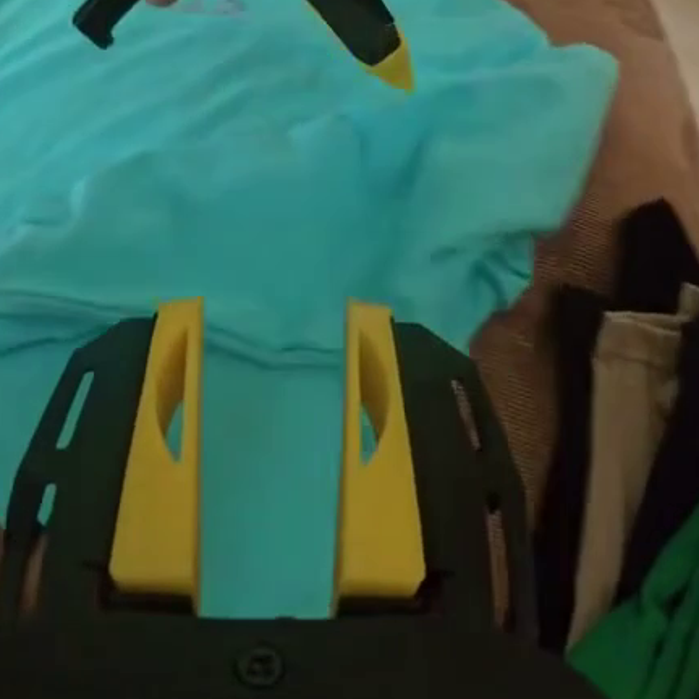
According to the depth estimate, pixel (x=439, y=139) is 265mm from the camera.
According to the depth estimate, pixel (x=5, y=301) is 211mm from the camera.
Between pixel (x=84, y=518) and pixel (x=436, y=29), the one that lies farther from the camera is pixel (x=436, y=29).
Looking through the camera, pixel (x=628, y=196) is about 293mm away.
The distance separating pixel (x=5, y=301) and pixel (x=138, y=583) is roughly 235mm.
